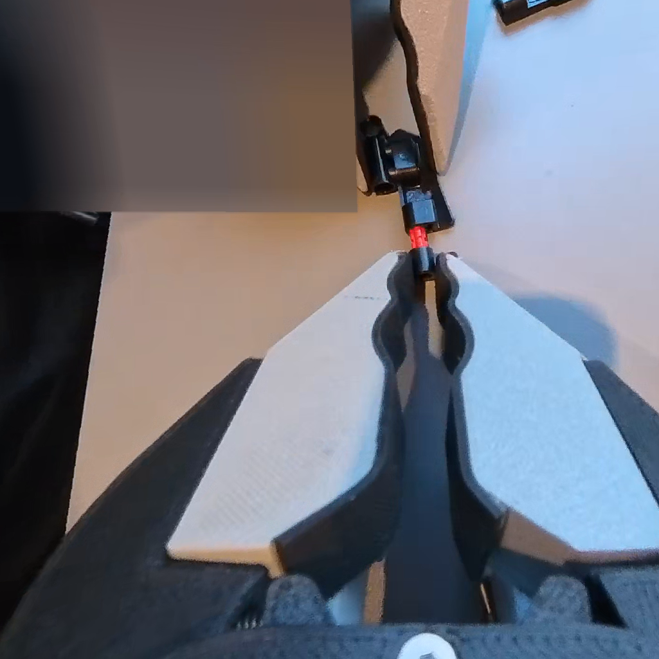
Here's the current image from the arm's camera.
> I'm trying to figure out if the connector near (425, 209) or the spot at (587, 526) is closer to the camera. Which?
Looking at the connector near (425, 209) and the spot at (587, 526), the camera sits closer to the spot at (587, 526).
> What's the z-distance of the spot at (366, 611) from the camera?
Along the camera's viewing axis, the spot at (366, 611) is 14.0cm out.
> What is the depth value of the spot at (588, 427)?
The spot at (588, 427) lies at roughly 7.6cm from the camera.
